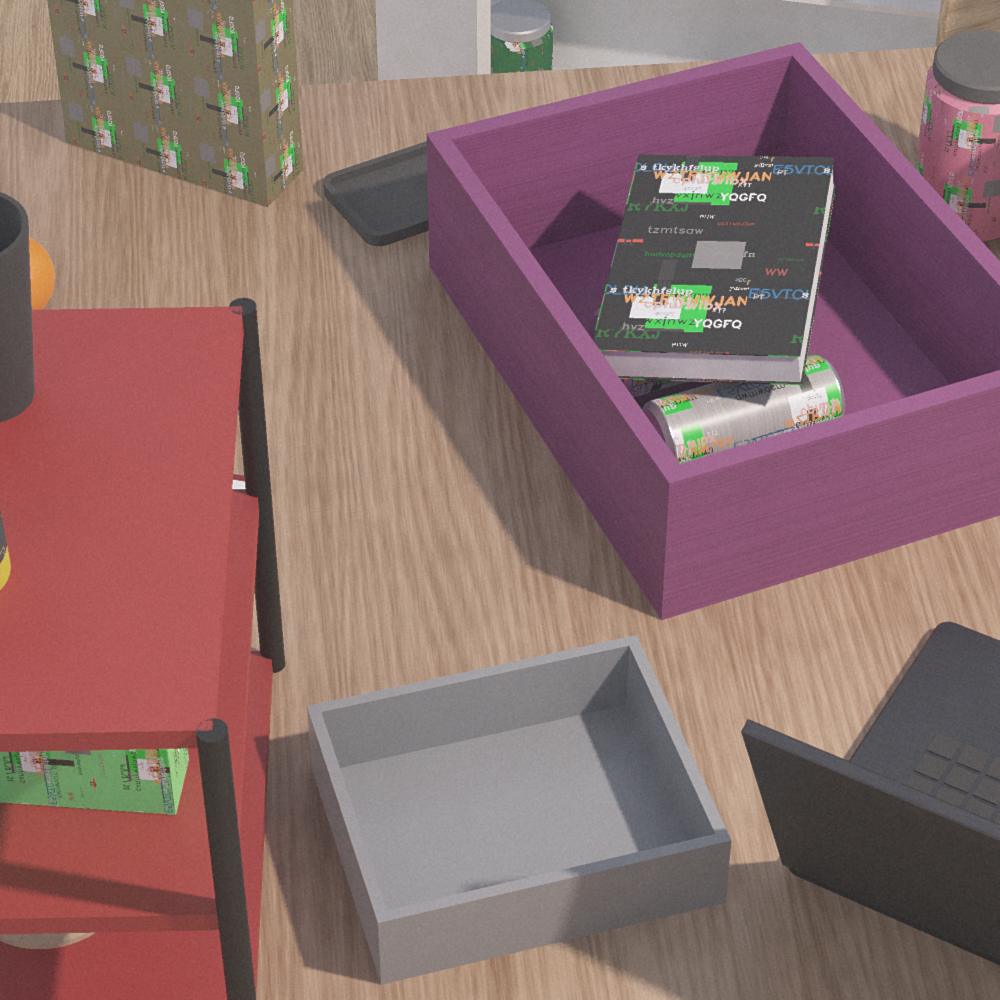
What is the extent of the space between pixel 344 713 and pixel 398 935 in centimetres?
16.2

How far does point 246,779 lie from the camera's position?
159.6cm

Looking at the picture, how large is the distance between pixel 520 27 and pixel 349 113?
1.070m

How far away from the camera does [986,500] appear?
69.52 inches

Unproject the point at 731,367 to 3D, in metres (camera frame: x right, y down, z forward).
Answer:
(0.153, -0.088, 1.758)

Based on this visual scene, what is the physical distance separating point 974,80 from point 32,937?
912mm

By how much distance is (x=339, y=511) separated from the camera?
1786 millimetres

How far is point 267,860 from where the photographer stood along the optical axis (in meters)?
1.566

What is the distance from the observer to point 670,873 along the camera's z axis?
4.952 ft

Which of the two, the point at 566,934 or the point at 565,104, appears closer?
the point at 566,934

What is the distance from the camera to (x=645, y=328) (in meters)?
1.775

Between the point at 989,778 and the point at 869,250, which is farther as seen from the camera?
the point at 869,250

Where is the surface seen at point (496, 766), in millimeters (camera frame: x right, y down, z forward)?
(-2, 162, 1616)

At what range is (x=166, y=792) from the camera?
1.383 meters

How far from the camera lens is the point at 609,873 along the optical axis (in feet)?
4.898

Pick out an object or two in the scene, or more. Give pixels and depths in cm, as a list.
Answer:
- bin (515, 808): 159.2 cm
- book (717, 269): 180.7 cm

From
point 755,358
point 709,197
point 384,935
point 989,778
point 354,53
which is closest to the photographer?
point 384,935

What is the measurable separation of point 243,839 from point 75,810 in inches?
7.21
